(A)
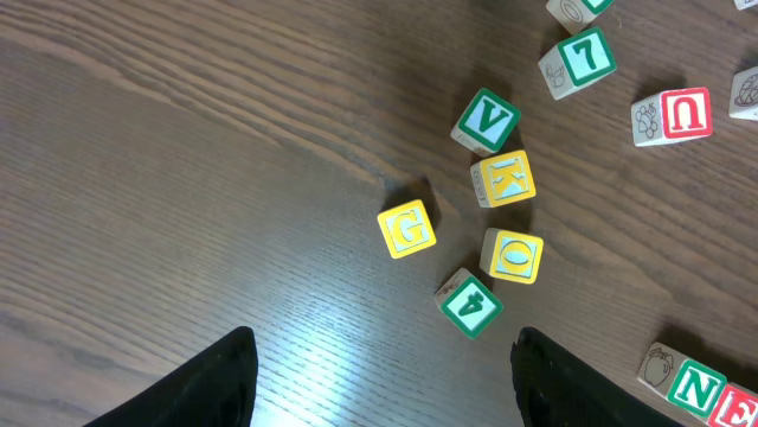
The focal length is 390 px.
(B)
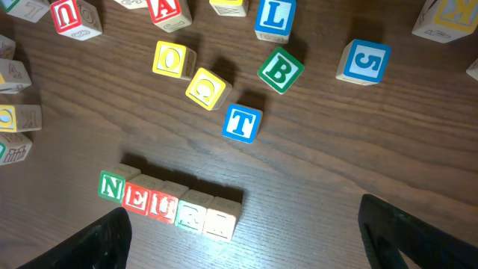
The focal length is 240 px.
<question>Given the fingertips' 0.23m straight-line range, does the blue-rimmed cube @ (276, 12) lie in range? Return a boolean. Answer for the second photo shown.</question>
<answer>true</answer>
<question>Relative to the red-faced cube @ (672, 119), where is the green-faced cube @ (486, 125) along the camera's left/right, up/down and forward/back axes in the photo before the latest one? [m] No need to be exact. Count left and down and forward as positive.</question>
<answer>+0.12, +0.00, +0.00</answer>
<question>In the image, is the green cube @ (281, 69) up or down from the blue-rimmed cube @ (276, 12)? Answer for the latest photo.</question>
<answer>down</answer>
